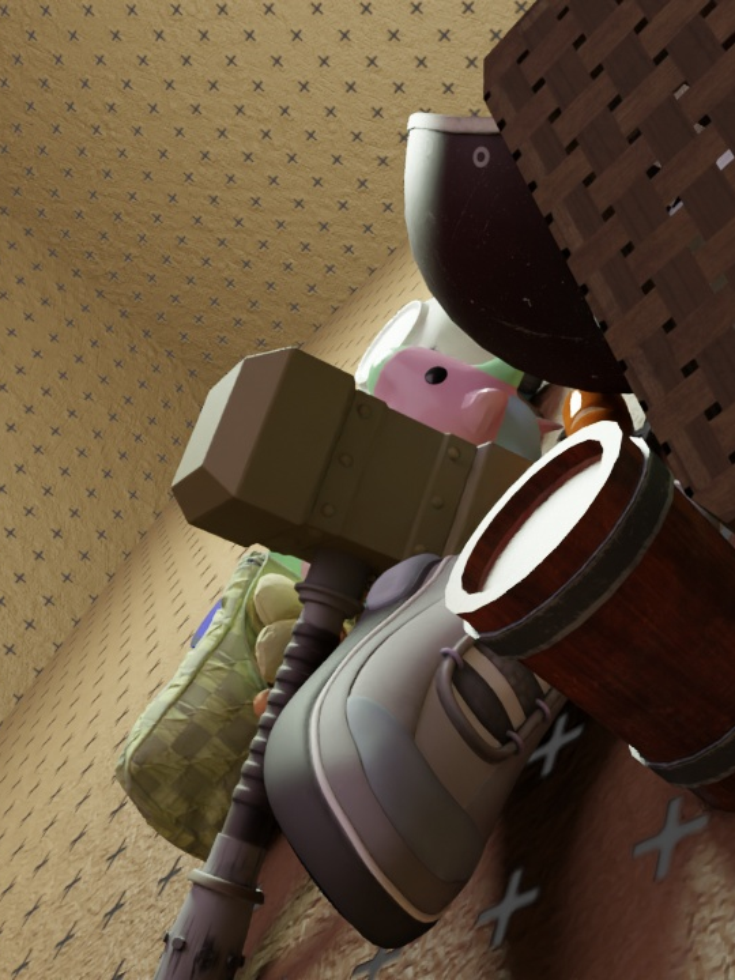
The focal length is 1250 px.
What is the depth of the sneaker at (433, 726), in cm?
48.2
